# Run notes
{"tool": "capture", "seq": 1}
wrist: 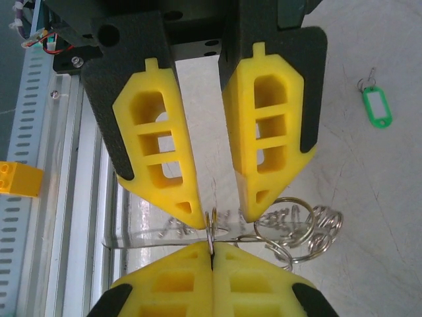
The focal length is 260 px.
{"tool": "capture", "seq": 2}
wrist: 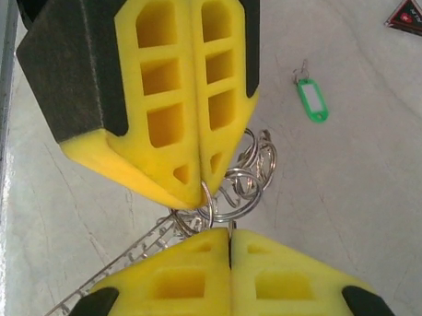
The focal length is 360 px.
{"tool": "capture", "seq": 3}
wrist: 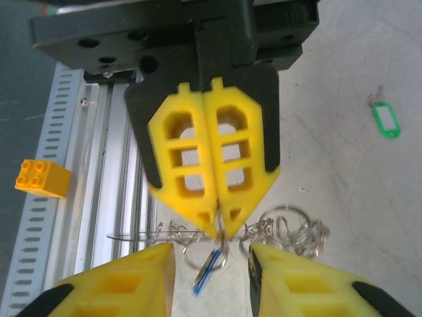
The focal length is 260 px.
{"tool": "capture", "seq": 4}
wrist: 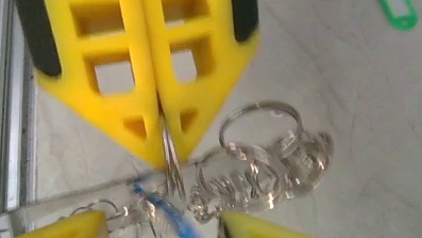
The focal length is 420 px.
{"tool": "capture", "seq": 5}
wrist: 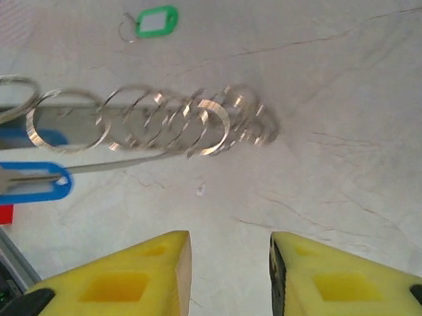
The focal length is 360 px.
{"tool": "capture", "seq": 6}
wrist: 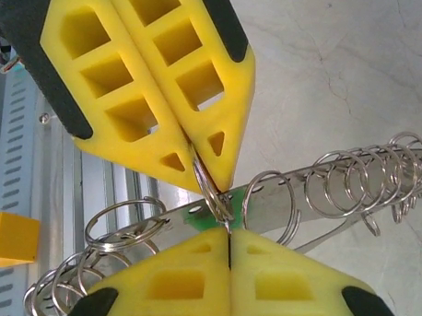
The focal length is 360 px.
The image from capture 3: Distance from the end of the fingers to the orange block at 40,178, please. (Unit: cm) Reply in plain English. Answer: approx 24.2 centimetres
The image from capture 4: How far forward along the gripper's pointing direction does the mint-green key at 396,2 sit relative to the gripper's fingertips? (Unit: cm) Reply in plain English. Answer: Estimated 24.3 centimetres.
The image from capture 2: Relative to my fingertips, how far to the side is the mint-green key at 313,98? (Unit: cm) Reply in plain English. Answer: Estimate: 8.5 centimetres right.
